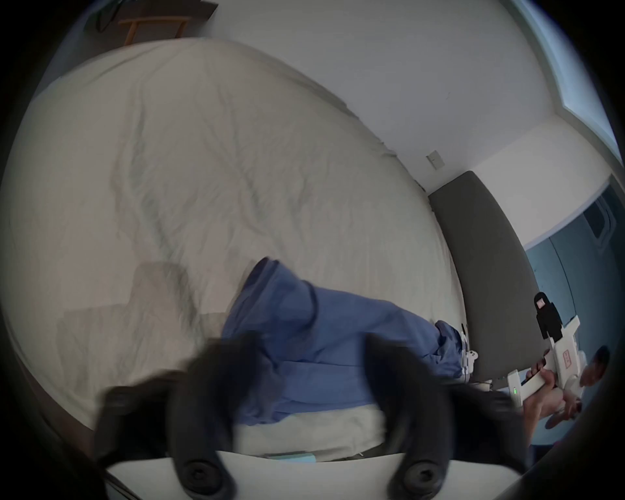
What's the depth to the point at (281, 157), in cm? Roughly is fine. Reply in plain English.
The estimated depth of the point at (281, 157) from the camera is 29 centimeters.

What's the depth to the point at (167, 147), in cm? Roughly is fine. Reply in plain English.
The estimated depth of the point at (167, 147) from the camera is 16 centimeters.

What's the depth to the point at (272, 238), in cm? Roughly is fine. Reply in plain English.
The estimated depth of the point at (272, 238) from the camera is 21 centimeters.

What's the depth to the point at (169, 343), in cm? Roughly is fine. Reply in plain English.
The estimated depth of the point at (169, 343) from the camera is 10 centimeters.

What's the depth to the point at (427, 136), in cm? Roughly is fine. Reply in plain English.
The estimated depth of the point at (427, 136) from the camera is 103 centimeters.

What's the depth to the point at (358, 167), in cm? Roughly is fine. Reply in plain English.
The estimated depth of the point at (358, 167) from the camera is 51 centimeters.

